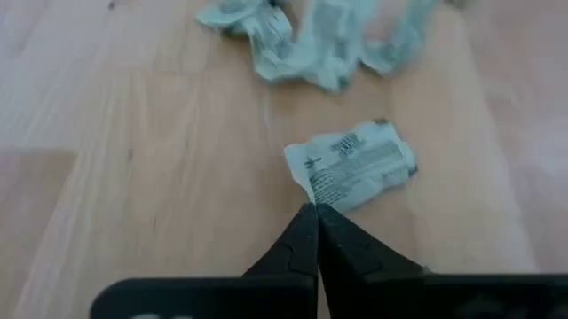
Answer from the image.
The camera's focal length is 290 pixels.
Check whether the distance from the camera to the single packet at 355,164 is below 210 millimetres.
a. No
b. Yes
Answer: b. Yes
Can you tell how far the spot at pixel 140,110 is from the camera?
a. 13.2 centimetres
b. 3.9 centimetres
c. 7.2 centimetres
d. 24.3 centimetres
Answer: a. 13.2 centimetres
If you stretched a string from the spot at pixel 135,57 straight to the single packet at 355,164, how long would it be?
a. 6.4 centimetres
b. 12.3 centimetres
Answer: b. 12.3 centimetres
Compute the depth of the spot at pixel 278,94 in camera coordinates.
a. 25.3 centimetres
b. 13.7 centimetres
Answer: b. 13.7 centimetres
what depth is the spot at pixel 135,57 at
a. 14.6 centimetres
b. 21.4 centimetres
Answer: a. 14.6 centimetres
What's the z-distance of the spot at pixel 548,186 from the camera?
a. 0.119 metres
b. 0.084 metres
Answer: a. 0.119 metres
